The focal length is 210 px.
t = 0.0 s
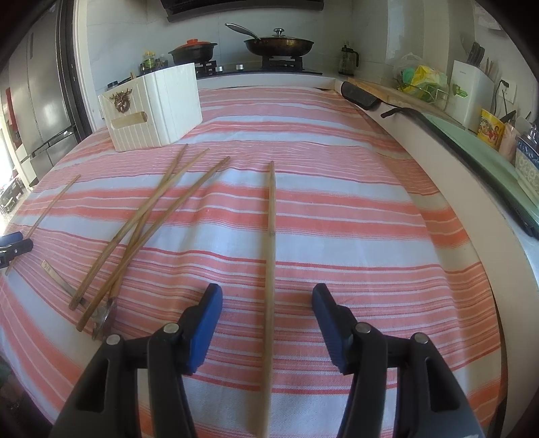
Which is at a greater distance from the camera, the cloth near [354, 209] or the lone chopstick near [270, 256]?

the cloth

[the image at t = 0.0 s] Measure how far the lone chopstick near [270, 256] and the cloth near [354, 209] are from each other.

approximately 8.7 centimetres

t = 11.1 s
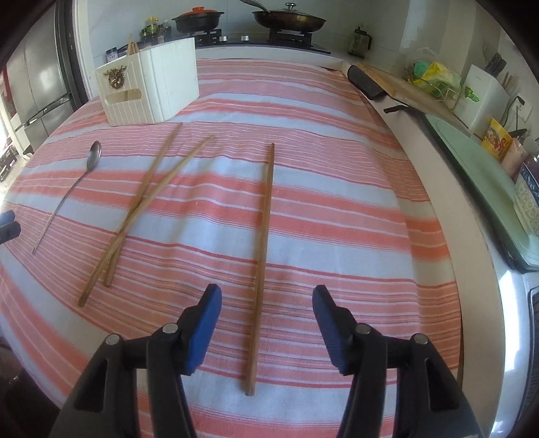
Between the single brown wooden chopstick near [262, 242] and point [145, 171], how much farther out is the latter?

approximately 3.8 centimetres

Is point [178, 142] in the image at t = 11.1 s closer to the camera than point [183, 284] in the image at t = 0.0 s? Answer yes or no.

no

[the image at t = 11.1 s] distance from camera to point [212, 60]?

approximately 50.5 centimetres

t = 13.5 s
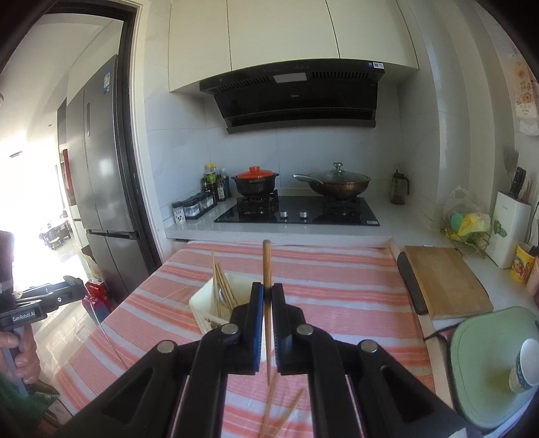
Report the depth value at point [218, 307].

approximately 43.5 centimetres

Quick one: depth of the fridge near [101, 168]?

approximately 86.1 centimetres

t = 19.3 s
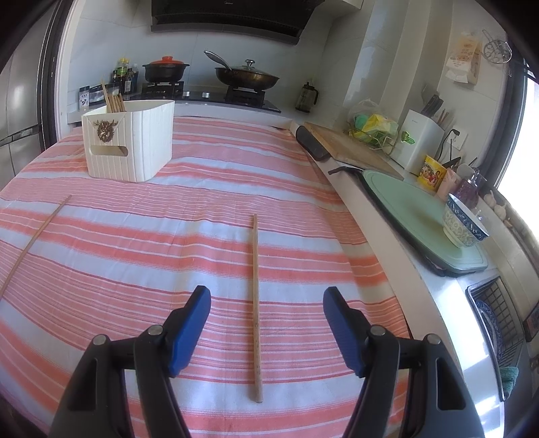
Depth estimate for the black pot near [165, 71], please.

approximately 66.2 centimetres

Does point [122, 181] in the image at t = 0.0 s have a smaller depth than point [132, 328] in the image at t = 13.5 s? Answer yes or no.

yes

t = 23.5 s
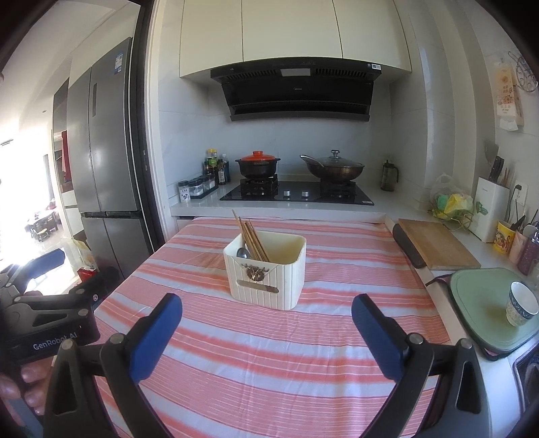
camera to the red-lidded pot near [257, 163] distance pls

approximately 103.4 centimetres

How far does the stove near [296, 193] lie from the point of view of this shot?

approximately 104.5 centimetres

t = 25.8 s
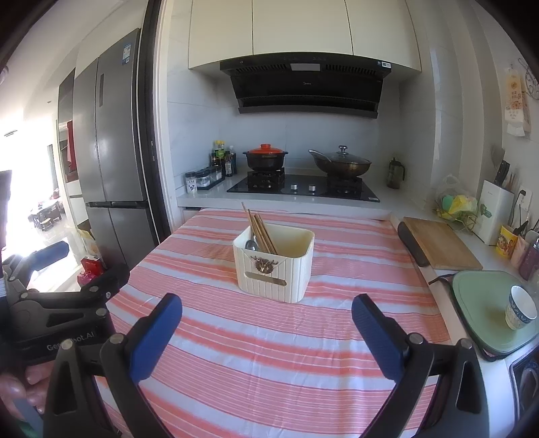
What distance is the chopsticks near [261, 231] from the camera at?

approximately 50.3 centimetres

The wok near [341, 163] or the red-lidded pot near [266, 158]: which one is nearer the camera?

the wok

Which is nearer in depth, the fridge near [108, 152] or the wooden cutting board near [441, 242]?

the wooden cutting board

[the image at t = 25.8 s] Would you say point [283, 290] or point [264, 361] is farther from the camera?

point [283, 290]

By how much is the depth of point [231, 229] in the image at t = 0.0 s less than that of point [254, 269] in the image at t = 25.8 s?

27.4 centimetres

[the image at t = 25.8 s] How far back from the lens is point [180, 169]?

approximately 97.4 centimetres

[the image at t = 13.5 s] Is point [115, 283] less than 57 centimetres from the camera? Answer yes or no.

no

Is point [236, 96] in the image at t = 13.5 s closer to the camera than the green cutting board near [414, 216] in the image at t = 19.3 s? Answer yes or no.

no

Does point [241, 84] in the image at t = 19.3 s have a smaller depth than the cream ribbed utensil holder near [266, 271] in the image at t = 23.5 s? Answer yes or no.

no

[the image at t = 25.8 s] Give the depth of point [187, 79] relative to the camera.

approximately 84.8 centimetres

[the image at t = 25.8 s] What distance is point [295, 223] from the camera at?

approximately 79.2 centimetres

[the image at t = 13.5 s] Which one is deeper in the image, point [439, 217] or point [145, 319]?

point [439, 217]

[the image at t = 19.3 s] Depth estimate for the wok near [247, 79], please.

approximately 72.5 centimetres

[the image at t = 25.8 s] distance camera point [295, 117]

approximately 119.0 centimetres

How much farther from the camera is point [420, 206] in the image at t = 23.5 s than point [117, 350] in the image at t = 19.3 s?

73.1 centimetres

